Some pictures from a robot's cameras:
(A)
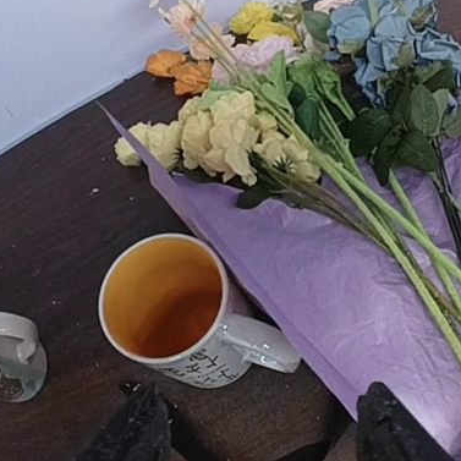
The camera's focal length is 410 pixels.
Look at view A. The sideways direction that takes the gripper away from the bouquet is left.
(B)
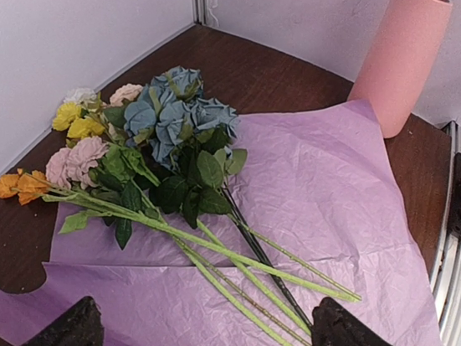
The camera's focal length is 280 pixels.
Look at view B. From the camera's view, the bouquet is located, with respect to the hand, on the left.
